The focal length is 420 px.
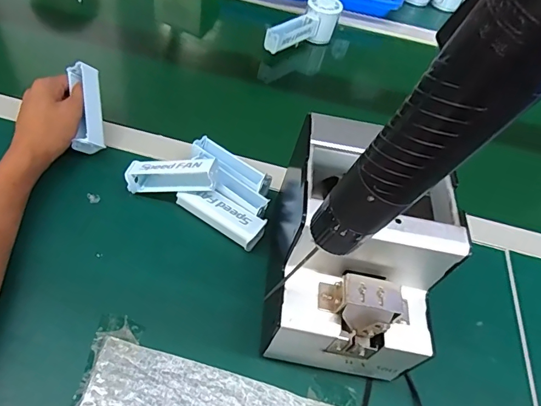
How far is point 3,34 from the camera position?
5.559 feet

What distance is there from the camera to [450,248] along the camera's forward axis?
325 mm

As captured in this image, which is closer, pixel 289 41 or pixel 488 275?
pixel 488 275

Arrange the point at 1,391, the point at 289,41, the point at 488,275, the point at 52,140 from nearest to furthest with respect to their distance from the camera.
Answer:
the point at 1,391 < the point at 52,140 < the point at 488,275 < the point at 289,41

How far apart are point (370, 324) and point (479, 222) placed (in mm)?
290

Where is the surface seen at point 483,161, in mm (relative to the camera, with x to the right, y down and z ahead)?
(463, -88, 1009)

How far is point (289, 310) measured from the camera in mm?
334

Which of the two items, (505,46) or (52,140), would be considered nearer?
(505,46)

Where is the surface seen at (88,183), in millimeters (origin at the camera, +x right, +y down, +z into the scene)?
(-213, -23, 466)

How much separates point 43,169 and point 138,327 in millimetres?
207

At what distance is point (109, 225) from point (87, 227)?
0.023 m

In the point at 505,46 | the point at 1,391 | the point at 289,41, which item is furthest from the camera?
the point at 289,41

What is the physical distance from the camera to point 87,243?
1.371 feet

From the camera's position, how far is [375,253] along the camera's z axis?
336 millimetres

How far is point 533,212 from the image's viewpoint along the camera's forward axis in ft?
3.307

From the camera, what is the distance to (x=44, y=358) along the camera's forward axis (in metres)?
0.336

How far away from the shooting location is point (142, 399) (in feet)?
1.092

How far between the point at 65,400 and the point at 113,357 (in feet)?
0.167

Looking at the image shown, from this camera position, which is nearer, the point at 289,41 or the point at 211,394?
the point at 211,394

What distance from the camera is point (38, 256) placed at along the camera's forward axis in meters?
0.391

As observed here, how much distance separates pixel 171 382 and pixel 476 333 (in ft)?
1.025

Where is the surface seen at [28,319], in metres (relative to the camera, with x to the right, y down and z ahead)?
(-0.224, 0.108, 0.354)

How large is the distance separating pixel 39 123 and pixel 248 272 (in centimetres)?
28.2
